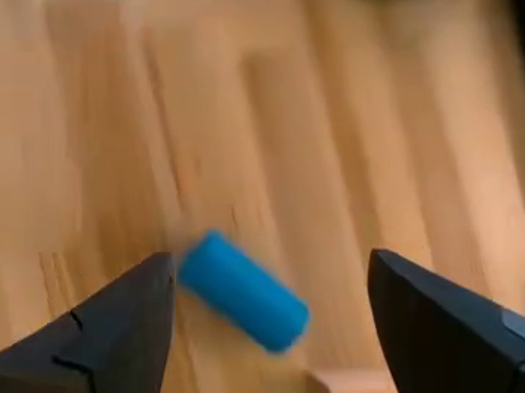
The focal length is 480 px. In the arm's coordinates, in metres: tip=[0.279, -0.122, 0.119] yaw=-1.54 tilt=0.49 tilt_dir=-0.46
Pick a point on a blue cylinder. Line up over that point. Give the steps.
Blue cylinder: pixel (220, 274)
Spot straight below the gripper: (193, 246)
Error right in the picture ≈ 0.013 m
Error up in the picture ≈ -0.013 m
Picture right, in the arm's axes = (cos(yaw), sin(yaw)) = (cos(-1.54), sin(-1.54)) = (0.031, -1.000)
Picture up, in the arm's axes = (-sin(yaw), cos(yaw)) = (1.000, 0.031)
Move = error right × picture right + error up × picture up = 0.013 × (0.031, -1.000) + (-0.013) × (1.000, 0.031) = (-0.013, -0.013) m
Goal = tip + move = (0.279, -0.122) + (-0.013, -0.013) = (0.266, -0.135) m
Distance to move = √((-0.013)² + (-0.013)²) = 0.018 m
Lined up before moving (within 0.02 m)? 0.018 < 0.02, so yes
